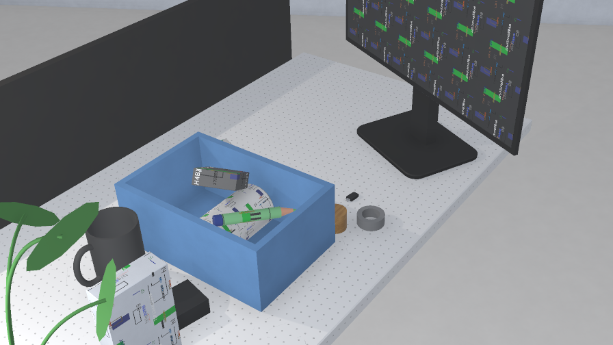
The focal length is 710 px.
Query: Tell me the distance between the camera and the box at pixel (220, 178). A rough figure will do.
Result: 1128 millimeters
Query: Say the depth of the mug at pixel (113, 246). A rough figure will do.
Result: 1064 millimeters
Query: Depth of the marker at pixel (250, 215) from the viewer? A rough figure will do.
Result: 1137 millimeters
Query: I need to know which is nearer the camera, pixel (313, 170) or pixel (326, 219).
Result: pixel (326, 219)
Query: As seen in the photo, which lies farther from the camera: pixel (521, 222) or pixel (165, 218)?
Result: pixel (521, 222)
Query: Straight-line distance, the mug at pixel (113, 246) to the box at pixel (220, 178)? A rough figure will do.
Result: 195 millimeters
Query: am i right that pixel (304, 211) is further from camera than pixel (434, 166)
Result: no
